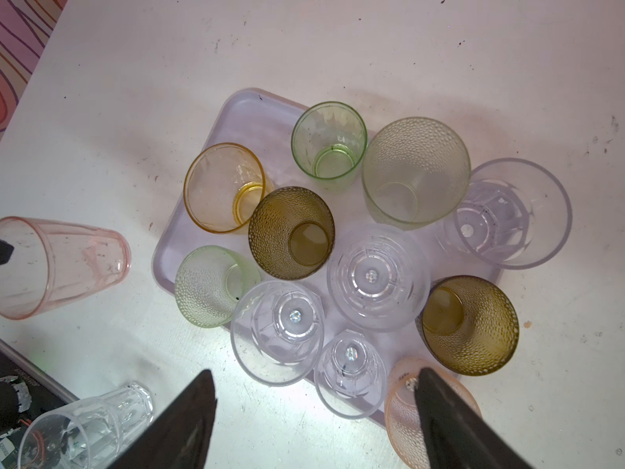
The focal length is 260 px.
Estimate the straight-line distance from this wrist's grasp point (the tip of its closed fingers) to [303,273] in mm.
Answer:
146

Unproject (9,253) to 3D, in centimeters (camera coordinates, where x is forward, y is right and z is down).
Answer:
(21.6, -24.8, 1.4)

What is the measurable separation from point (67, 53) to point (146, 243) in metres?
0.348

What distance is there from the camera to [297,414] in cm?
30.5

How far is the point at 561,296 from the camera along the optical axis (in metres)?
0.274

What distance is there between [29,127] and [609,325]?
32.27 inches

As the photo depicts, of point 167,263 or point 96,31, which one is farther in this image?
point 96,31

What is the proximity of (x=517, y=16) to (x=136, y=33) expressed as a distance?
0.540 meters

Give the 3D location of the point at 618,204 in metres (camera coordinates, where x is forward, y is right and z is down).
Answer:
(0.278, 0.327, -0.030)

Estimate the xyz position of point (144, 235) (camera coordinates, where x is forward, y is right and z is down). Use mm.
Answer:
(368, -234, 1)

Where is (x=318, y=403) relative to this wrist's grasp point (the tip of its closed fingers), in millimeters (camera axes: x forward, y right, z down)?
(206, 6, 130)

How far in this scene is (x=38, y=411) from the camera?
0.350 m

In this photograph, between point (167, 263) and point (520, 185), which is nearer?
point (520, 185)

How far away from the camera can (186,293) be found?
26.1cm

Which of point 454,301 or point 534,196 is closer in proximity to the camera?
point 534,196

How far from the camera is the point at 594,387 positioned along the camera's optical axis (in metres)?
0.259

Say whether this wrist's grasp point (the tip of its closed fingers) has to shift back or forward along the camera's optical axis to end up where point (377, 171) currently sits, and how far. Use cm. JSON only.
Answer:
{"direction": "forward", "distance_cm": 11.3}

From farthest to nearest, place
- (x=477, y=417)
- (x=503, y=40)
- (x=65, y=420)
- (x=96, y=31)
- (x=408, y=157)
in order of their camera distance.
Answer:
(x=96, y=31) > (x=503, y=40) > (x=65, y=420) > (x=408, y=157) > (x=477, y=417)

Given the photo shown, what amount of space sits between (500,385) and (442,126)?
10.03 inches

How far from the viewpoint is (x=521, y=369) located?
0.271m

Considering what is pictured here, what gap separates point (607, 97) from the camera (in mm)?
293

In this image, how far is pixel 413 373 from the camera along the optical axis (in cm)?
22.1

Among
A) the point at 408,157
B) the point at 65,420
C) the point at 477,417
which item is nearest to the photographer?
the point at 477,417

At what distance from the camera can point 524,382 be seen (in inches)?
10.58

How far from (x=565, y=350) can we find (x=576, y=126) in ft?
0.755

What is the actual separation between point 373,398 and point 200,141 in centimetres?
37.4

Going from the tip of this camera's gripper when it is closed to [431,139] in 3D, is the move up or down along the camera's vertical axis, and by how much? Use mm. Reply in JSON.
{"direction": "up", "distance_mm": 120}
